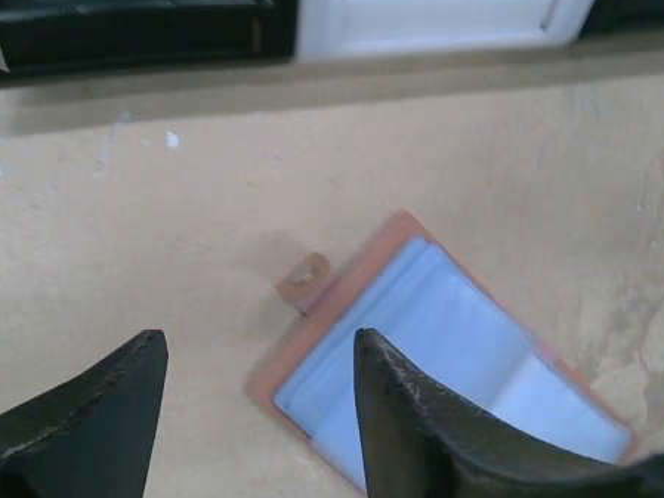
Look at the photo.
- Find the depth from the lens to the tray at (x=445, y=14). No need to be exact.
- Depth: 9 inches.
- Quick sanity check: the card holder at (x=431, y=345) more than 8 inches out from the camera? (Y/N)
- Y
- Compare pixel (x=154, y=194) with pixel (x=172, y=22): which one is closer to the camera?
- Pixel (x=172, y=22) is closer.
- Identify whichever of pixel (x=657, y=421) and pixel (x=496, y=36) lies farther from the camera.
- I'd go with pixel (x=657, y=421).
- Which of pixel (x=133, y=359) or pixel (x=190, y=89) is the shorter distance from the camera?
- Looks like pixel (x=133, y=359).
